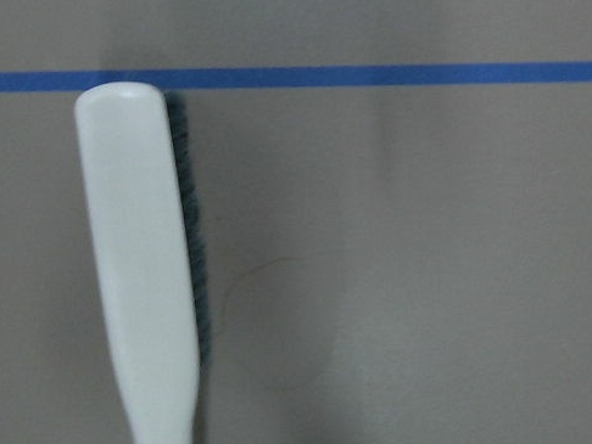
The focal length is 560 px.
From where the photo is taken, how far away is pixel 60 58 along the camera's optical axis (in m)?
0.281

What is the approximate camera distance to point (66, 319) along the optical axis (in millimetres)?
297

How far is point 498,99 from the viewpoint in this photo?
280 millimetres

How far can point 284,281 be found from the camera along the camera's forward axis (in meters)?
0.293

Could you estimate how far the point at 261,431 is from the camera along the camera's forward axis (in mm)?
302

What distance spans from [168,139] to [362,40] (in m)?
0.107

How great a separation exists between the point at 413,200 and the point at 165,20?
6.08 inches

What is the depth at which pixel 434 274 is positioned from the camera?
29.1cm

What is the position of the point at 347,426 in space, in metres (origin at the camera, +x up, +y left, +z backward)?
(-0.108, -0.027, -0.301)

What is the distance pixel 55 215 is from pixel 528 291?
247 millimetres

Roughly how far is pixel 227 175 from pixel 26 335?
0.449 feet

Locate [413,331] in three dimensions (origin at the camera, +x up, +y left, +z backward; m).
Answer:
(-0.057, -0.061, -0.295)

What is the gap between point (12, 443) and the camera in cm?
30.5

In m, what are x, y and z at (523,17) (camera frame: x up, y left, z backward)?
(0.101, -0.112, -0.275)

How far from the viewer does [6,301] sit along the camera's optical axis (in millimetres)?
296

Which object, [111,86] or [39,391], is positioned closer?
[111,86]

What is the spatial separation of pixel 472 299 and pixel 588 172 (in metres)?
0.087

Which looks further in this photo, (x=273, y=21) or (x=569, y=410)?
(x=569, y=410)

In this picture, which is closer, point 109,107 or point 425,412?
point 109,107

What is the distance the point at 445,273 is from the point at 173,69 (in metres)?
0.173

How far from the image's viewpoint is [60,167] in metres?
0.288
